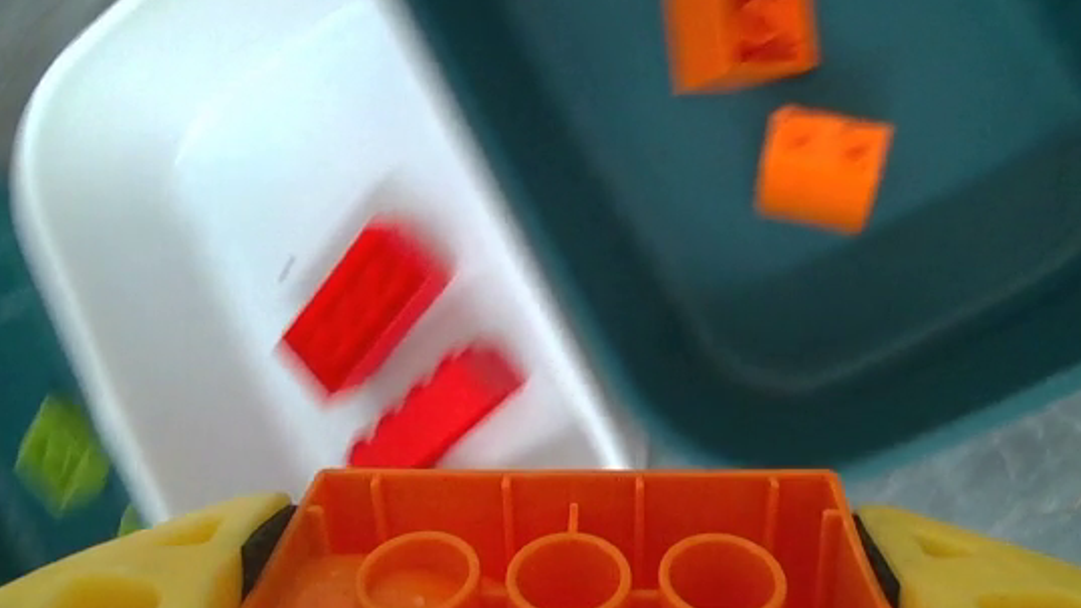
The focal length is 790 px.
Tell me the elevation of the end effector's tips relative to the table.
~181 mm.
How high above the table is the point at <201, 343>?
~23 mm.
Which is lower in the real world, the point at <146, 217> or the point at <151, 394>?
The point at <146, 217>.
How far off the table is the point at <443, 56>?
~65 mm.
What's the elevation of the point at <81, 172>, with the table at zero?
~48 mm.
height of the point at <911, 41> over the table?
~0 mm.
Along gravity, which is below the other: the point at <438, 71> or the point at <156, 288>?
The point at <156, 288>.
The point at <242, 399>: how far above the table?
~17 mm.
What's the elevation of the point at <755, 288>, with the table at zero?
~0 mm.
